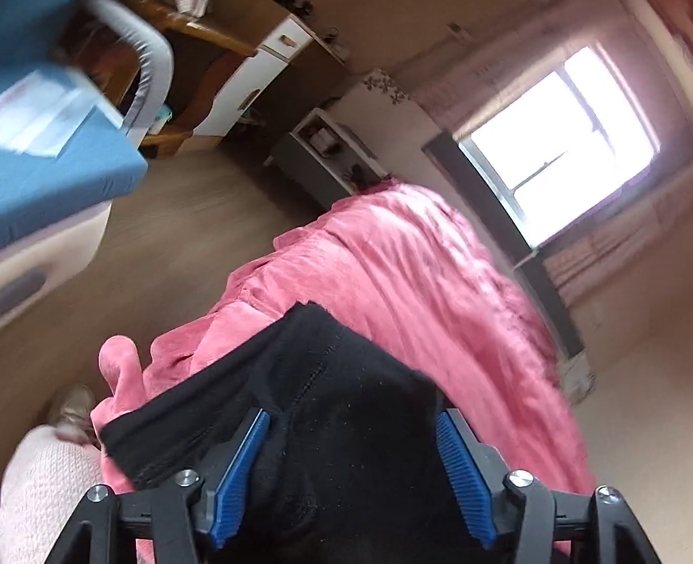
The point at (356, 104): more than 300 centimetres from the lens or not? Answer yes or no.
no
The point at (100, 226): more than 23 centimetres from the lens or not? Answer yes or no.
yes
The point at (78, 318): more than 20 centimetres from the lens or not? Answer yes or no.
yes
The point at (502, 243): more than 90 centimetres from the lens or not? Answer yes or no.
yes
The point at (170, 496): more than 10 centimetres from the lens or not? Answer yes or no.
no
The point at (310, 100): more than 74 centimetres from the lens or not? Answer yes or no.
yes
